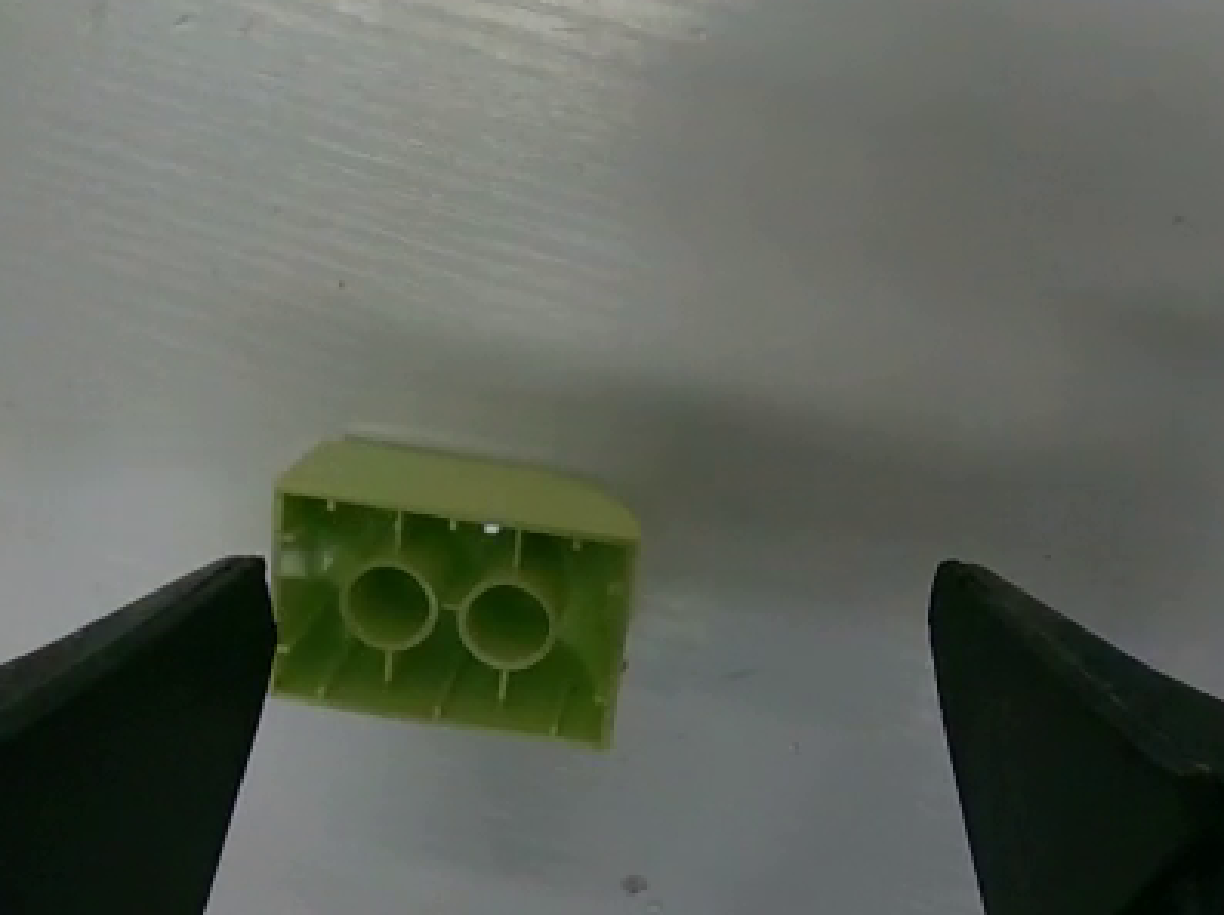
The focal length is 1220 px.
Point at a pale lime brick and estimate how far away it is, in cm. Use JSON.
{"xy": [457, 593], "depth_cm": 15.8}
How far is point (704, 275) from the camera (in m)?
0.164
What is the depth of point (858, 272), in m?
0.162
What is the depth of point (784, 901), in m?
0.191
